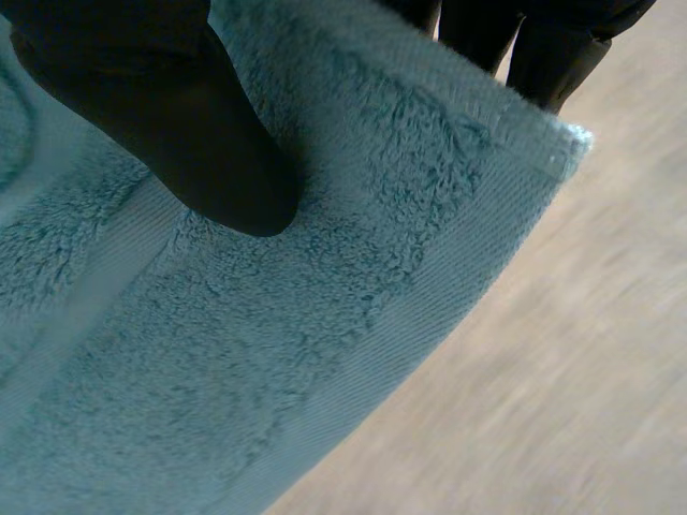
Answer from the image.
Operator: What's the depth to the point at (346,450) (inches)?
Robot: Approximately 23.2 inches.
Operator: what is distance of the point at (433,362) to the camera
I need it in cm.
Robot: Somewhere near 59.6 centimeters.
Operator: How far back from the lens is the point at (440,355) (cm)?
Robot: 59.7 centimeters or so.
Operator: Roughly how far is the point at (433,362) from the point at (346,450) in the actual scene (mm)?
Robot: Around 173 millimeters, point to point.
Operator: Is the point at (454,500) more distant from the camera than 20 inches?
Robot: yes
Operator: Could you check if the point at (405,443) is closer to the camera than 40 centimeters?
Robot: no
